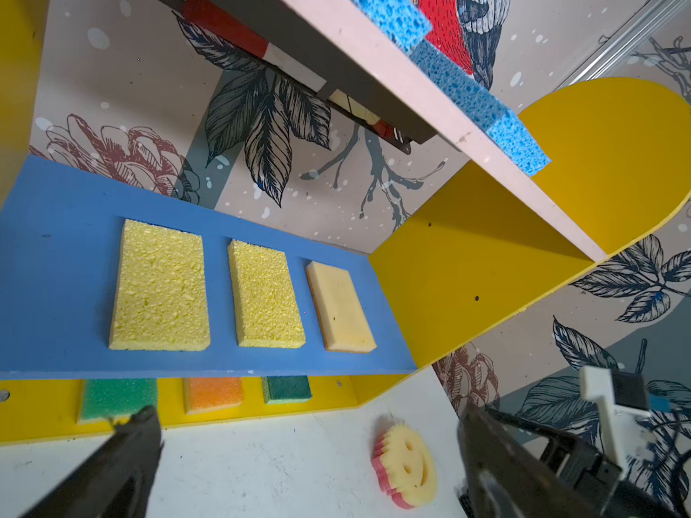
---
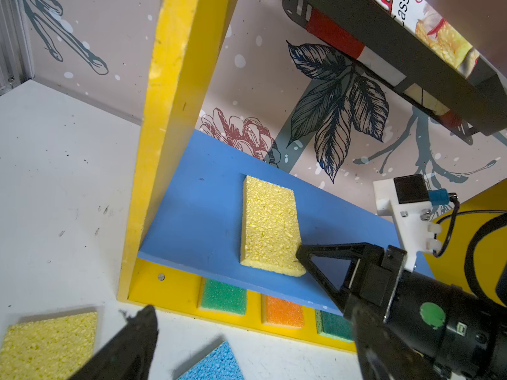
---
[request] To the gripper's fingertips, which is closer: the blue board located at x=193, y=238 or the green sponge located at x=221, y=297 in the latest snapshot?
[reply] the blue board
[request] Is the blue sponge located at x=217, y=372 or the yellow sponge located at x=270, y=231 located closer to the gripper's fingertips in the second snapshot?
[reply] the yellow sponge
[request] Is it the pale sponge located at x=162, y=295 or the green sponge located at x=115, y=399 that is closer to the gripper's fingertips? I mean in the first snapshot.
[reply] the pale sponge
